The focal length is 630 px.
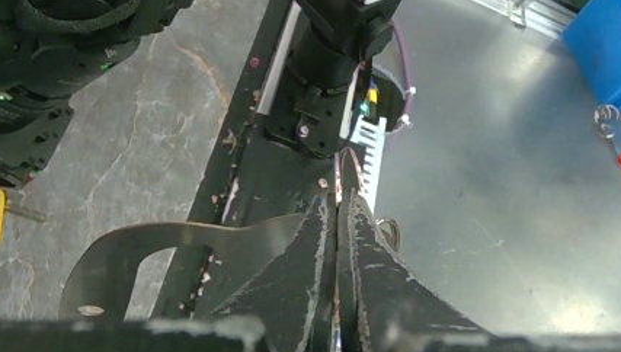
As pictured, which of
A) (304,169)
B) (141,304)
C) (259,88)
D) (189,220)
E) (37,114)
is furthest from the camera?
(259,88)

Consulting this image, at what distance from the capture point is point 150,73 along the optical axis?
573mm

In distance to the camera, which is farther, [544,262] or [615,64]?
[615,64]

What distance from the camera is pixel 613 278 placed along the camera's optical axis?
2.102 feet

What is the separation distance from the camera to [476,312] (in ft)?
1.83

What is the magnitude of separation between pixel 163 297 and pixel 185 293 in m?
0.02

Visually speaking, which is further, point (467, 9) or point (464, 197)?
point (467, 9)

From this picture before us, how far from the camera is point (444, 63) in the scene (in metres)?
0.73

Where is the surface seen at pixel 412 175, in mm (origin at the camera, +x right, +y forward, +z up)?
(101, 620, 2)

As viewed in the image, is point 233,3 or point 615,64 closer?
point 233,3

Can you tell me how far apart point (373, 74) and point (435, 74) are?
8.8 cm

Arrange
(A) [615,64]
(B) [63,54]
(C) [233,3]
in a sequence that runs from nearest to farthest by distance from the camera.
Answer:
(B) [63,54], (C) [233,3], (A) [615,64]

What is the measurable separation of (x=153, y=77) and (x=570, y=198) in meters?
0.46

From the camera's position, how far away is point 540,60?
810 mm

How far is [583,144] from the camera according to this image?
746 millimetres

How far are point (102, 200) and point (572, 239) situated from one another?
0.47 meters

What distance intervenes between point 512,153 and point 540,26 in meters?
0.27

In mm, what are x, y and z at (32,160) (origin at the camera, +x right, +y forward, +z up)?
(-166, 385, 10)

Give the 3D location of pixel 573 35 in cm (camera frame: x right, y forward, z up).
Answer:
(36.4, 83.4, 19.4)

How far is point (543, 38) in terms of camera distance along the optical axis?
0.84 meters

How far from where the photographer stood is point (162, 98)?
563 millimetres

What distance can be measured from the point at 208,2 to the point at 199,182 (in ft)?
0.72

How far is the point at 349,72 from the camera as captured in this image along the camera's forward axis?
601 millimetres
